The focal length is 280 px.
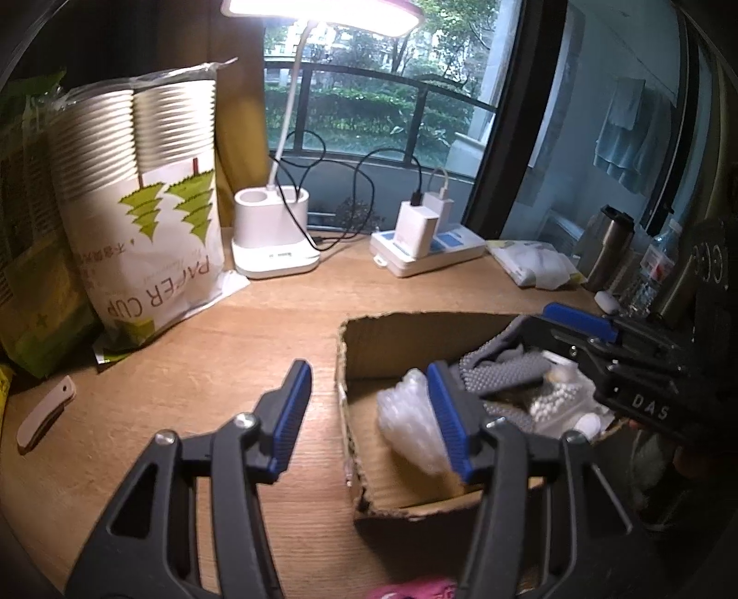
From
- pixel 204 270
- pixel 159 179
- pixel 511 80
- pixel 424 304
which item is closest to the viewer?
pixel 159 179

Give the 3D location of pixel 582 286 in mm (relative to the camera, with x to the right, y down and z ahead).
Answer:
(432, -21, 443)

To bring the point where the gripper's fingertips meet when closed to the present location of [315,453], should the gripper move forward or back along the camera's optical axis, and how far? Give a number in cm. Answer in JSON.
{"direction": "forward", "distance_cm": 4.1}

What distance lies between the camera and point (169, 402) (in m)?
0.17

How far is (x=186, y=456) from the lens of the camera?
0.06 metres

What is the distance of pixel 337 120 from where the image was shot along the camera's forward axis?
0.43 m

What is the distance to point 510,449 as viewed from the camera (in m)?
0.06

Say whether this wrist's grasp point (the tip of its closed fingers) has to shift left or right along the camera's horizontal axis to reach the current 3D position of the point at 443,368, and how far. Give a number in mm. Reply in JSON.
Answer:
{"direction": "right", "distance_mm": 32}

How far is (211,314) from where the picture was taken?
24.7 cm

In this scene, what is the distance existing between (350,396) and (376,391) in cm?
2.1

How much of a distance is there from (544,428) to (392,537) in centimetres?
13.4

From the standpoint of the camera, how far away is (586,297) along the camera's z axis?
413mm

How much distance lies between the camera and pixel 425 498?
0.15m

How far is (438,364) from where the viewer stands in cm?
11.2

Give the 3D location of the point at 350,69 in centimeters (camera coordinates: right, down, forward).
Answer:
(-2.6, -39.3, 37.1)

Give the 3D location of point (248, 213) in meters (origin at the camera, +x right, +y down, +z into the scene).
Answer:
(-0.132, -0.095, 0.290)

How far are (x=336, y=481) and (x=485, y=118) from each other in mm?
626

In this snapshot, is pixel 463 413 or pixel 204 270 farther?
pixel 204 270

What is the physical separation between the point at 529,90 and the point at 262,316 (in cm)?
56.6

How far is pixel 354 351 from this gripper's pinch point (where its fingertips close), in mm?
72

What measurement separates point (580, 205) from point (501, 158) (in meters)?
1.85

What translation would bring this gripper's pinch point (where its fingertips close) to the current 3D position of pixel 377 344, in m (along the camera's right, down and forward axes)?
(0.008, 0.000, 0.074)

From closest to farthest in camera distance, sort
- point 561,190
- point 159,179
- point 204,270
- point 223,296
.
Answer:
point 159,179, point 204,270, point 223,296, point 561,190

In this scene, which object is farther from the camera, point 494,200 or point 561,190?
point 561,190

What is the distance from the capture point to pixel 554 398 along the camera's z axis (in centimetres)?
17.7

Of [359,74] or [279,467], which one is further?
[359,74]

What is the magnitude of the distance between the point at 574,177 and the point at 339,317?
2269 millimetres
